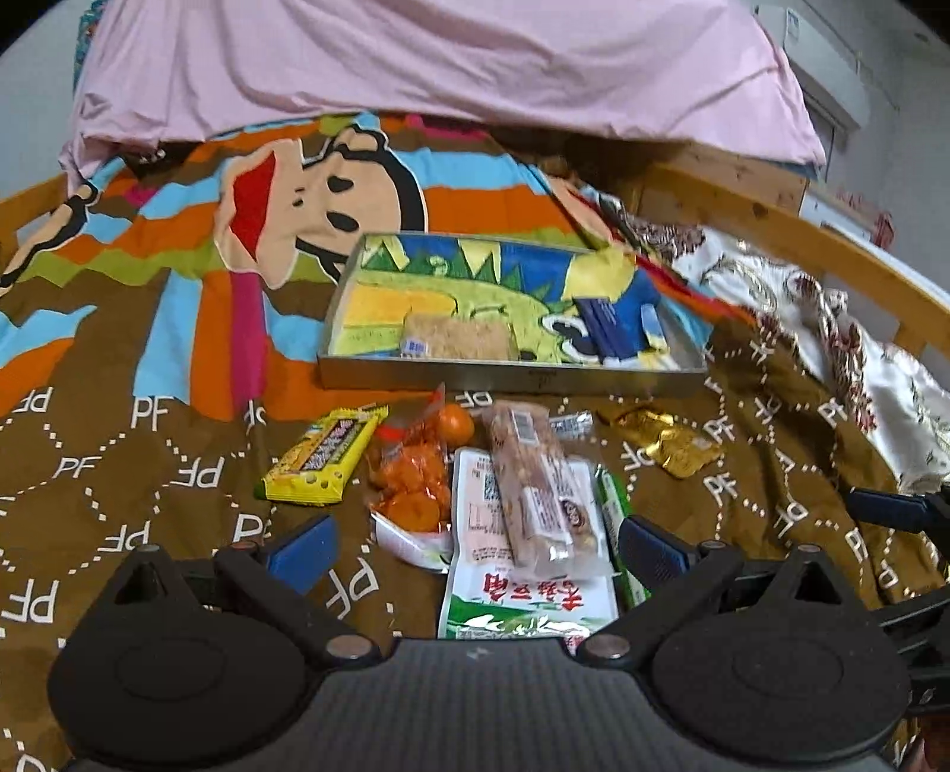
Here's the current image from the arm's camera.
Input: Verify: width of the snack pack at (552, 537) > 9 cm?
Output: no
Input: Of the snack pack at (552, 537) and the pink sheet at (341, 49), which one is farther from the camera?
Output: The pink sheet is deeper.
